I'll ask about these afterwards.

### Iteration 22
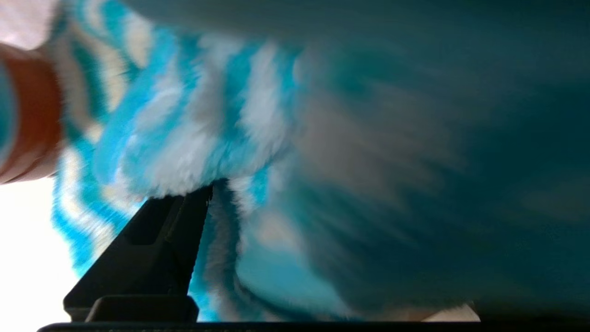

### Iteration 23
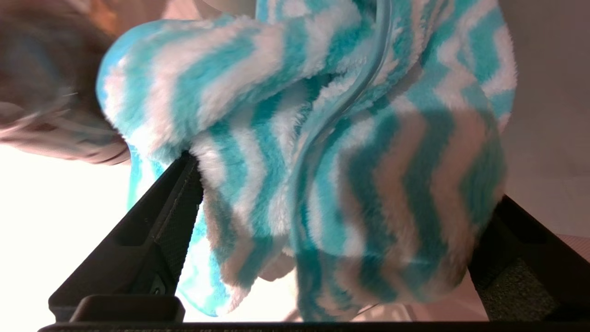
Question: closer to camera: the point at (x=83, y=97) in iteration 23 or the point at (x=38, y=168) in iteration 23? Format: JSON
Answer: {"value": "point at (x=83, y=97) in iteration 23"}

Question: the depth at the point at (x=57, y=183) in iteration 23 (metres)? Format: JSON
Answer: {"value_m": 0.256}

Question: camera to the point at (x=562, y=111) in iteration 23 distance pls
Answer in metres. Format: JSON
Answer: {"value_m": 0.144}

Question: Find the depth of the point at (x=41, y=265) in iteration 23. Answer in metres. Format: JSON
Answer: {"value_m": 0.248}

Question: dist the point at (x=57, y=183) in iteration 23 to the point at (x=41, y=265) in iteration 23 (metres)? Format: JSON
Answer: {"value_m": 0.069}

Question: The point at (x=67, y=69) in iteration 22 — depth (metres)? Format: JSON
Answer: {"value_m": 0.132}

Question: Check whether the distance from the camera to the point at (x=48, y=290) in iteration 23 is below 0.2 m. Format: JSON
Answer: {"value": false}

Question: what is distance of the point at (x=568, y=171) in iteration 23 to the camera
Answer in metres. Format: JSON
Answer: {"value_m": 0.158}

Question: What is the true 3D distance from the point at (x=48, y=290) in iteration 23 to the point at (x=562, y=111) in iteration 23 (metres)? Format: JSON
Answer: {"value_m": 0.374}

